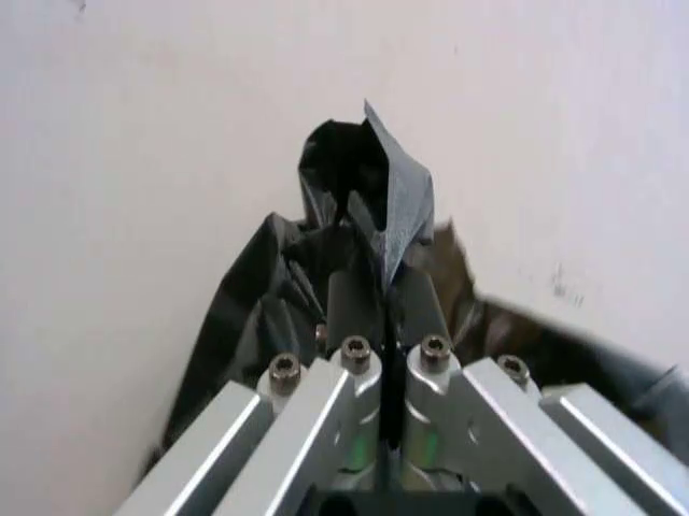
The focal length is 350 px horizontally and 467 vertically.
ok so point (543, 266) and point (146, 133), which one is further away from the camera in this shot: Point (543, 266).
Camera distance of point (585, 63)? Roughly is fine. Approximately 69 centimeters.
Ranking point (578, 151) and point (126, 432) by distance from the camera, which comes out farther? Point (578, 151).
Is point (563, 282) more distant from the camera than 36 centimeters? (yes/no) Yes.
